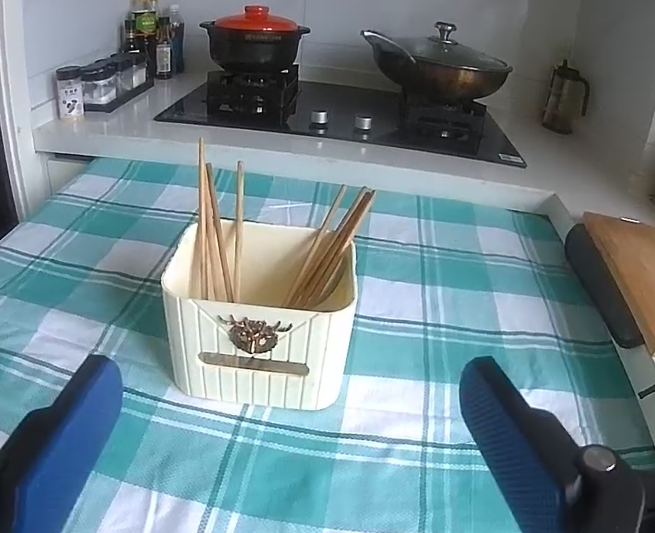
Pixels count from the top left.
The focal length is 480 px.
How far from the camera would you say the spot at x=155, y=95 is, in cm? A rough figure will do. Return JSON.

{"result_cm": 105}

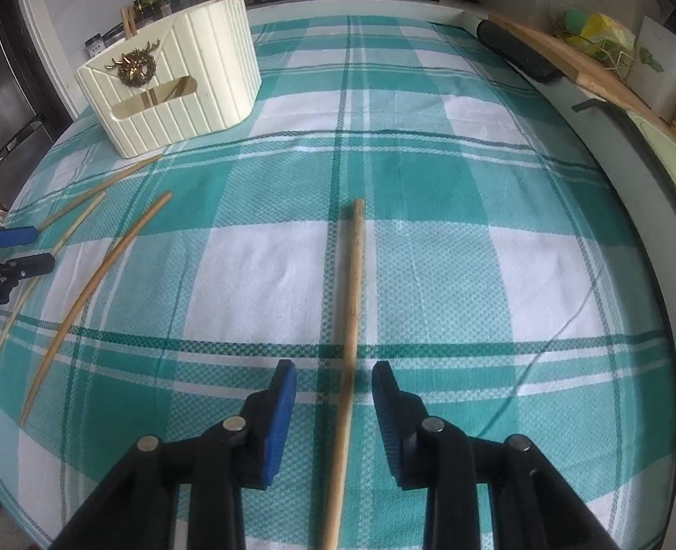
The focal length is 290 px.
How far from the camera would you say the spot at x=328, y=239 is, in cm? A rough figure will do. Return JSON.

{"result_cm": 17}

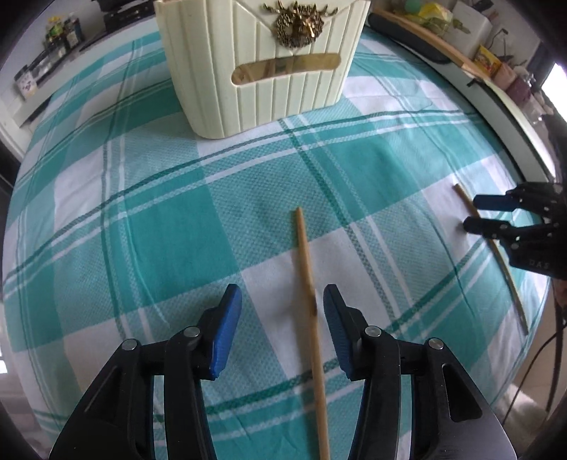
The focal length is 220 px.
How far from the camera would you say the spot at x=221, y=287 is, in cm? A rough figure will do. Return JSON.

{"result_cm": 13}

